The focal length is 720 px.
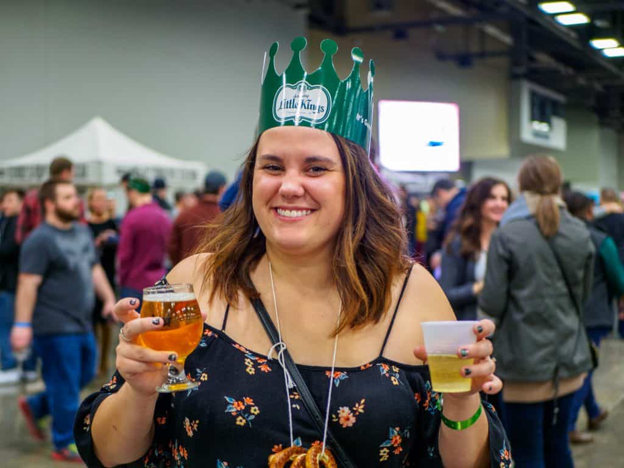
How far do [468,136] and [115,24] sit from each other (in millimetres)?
10648

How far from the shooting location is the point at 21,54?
9.22 m

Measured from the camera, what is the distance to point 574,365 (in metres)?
3.41

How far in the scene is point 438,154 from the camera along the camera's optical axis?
18.1ft

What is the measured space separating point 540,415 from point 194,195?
19.9ft

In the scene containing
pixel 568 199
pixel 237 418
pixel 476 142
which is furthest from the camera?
pixel 476 142

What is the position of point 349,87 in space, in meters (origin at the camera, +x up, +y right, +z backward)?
(0.38, 0.10, -1.86)

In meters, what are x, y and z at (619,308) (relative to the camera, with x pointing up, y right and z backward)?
(-0.71, 2.91, -6.79)

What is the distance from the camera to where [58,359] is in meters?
4.46

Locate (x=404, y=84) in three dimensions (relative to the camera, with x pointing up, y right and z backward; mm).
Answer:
(3417, 2123, -16375)

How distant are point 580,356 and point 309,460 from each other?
230 centimetres

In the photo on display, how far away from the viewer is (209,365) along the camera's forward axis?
1.69 m

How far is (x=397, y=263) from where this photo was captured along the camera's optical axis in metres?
1.89

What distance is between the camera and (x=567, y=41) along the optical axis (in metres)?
13.6

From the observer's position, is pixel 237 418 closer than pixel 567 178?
Yes

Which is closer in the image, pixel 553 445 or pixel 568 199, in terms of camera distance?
pixel 553 445

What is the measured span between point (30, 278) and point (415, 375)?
3.37 m

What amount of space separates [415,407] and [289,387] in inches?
12.1

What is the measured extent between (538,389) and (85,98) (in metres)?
8.16

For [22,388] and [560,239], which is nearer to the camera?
[560,239]

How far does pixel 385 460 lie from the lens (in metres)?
1.65

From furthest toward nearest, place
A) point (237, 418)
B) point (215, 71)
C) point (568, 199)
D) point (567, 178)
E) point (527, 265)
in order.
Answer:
point (567, 178) > point (215, 71) > point (568, 199) > point (527, 265) > point (237, 418)

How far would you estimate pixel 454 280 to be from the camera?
4.02 m
